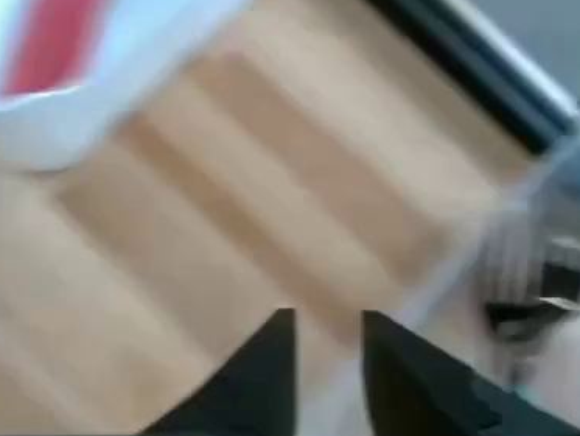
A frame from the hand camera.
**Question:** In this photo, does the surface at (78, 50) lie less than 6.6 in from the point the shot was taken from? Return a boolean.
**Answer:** false

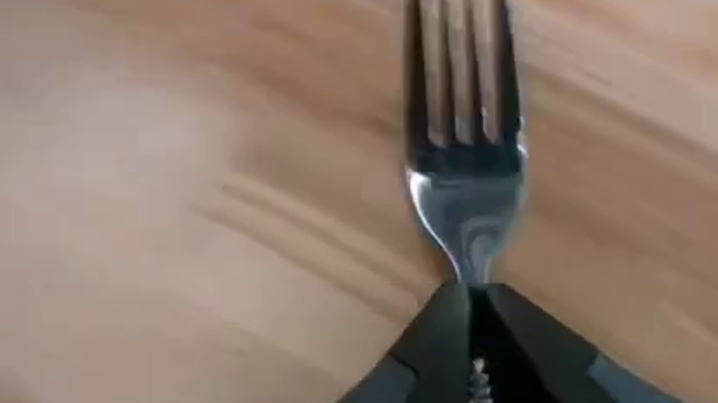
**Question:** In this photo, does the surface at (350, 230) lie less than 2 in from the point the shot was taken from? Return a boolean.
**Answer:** false

